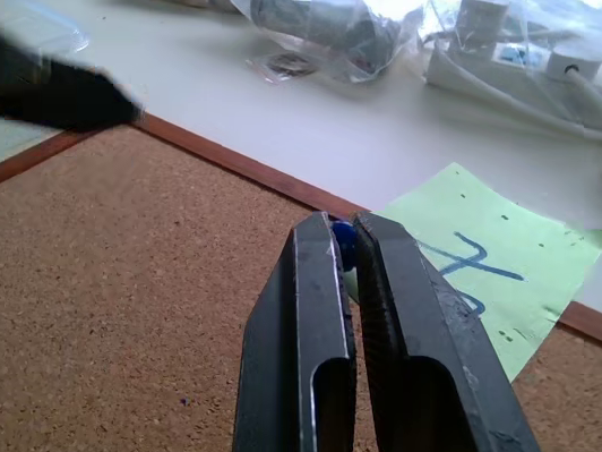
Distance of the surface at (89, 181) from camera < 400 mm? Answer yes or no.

yes

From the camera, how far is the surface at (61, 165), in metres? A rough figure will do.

About 0.28 m.

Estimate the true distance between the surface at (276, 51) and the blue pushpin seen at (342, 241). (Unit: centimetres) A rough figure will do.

Approximately 40 cm.

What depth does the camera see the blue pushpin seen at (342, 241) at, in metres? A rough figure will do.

I'd estimate 0.09 m.

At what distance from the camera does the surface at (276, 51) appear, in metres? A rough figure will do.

The camera is 0.44 m from the surface at (276, 51).

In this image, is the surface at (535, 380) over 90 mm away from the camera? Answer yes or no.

yes

